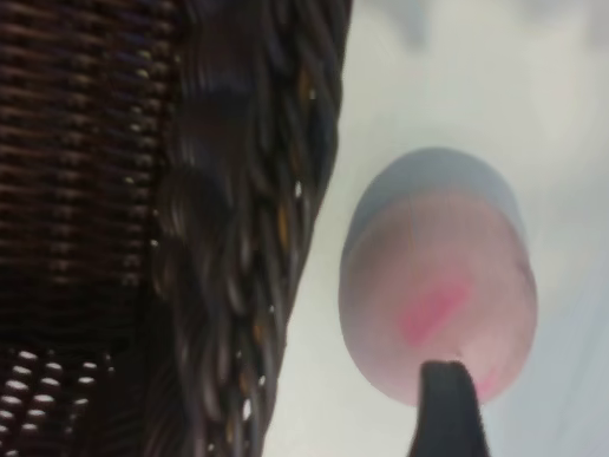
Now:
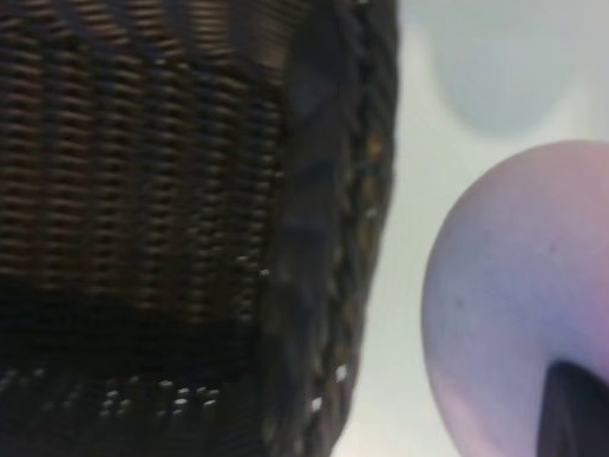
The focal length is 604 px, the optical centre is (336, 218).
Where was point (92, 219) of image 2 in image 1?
out of view
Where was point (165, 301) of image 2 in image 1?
[21, 254]
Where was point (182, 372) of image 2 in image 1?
[48, 343]
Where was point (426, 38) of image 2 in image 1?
out of view
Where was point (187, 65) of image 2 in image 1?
out of view
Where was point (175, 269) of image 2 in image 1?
[33, 213]
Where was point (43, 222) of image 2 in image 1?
out of view
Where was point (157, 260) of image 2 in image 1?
[7, 200]
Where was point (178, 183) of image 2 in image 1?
[33, 96]
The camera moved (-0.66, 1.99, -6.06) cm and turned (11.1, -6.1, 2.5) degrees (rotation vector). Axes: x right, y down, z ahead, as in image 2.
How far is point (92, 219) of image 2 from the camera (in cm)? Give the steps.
In image 1: out of view, so can't triangulate
Depth by eye: about 27.1 cm
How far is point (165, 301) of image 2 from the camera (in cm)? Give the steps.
In image 1: (21, 254)
Lens distortion: small
With the camera's turn undone = (21, 254) rotated by (-11.1, 6.1, -2.5) degrees = (95, 382)
Shift in y = 382 - 301 = 81 px
Pixels from centre = 382 - 218 = 164 px
Depth = (focal length * move down - pixels from centre * move ahead) / shift = (604 * 1.99 - 164 * (-6.06)) / 81 = (1201.96 - (-993.84)) / 81 = 2195.8 / 81 = 27.1 cm
